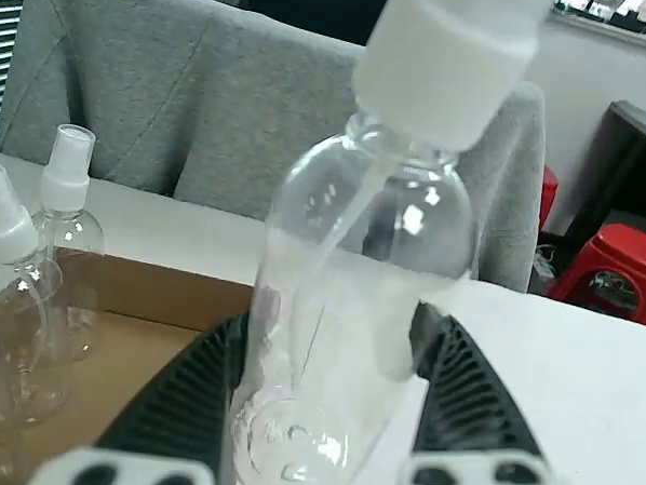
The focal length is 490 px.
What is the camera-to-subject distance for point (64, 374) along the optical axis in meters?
0.30

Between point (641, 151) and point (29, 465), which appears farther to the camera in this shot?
point (641, 151)

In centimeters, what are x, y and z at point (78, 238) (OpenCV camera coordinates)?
(-13.9, -0.2, 28.1)

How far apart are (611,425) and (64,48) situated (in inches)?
22.18

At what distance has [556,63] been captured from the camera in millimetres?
1753

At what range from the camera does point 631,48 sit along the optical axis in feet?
5.59

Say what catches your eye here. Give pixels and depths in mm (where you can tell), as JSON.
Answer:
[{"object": "bottle", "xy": [347, 310]}, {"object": "box", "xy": [143, 317], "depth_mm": 355}]

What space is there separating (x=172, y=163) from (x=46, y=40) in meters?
0.15

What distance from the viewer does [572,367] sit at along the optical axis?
0.42 metres

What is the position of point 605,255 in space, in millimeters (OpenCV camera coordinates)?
(739, 34, 1263)

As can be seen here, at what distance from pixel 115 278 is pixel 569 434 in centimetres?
34.3

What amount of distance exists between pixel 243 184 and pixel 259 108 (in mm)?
82

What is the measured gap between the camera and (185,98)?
454mm

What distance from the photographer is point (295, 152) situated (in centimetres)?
47.2

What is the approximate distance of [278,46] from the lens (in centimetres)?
43.0

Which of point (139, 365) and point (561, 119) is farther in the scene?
point (561, 119)

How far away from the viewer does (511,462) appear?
0.242 ft

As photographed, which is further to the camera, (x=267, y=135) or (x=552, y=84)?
(x=552, y=84)
